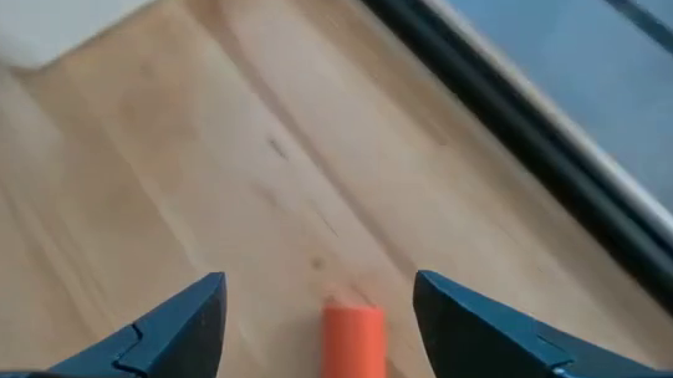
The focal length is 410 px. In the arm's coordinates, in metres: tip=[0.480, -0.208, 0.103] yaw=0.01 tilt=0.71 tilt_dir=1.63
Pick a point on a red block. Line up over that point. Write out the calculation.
Red block: at (353, 368)
Going straight down, the gripper lands at: (317, 322)
Error right in the picture: about 0.016 m
Error up in the picture: about -0.021 m
Picture right, in the arm's axes = (cos(yaw), sin(yaw)) = (cos(0.01), sin(0.01)) = (1.000, 0.010)
Picture up, in the arm's axes = (-sin(yaw), cos(yaw)) = (-0.010, 1.000)
Move = error right * picture right + error up * picture up = 0.016 * (1.000, 0.010) + (-0.021) * (-0.010, 1.000) = (0.016, -0.021) m
Goal = tip + move = (0.480, -0.208) + (0.016, -0.021) = (0.496, -0.229) m
Distance to move = sqrt(0.016^2 + (-0.021)^2) = 0.026 m
Lined up already (within 0.02 m)? 0.026 >= 0.02, so no
